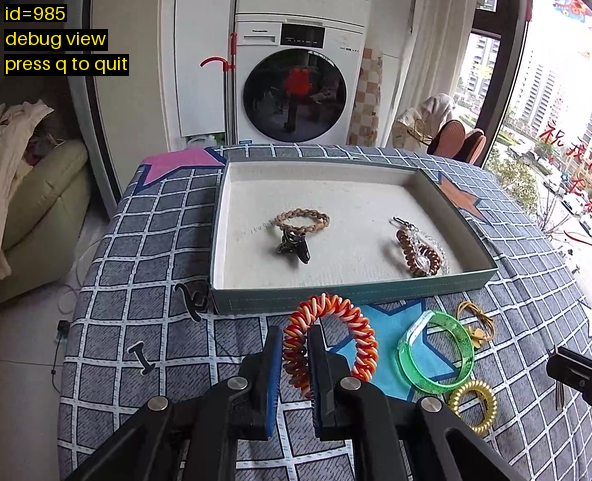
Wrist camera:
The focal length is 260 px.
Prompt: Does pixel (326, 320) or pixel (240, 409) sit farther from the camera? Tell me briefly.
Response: Pixel (326, 320), I'd say.

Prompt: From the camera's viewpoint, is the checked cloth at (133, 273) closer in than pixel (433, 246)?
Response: yes

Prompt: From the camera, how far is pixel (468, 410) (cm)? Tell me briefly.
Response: 14.6 centimetres or so.

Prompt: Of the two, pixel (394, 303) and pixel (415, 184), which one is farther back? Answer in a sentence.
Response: Pixel (415, 184) sits farther back.

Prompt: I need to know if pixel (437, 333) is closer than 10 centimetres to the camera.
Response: no

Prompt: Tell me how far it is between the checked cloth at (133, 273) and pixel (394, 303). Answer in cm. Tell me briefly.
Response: 25.8 centimetres

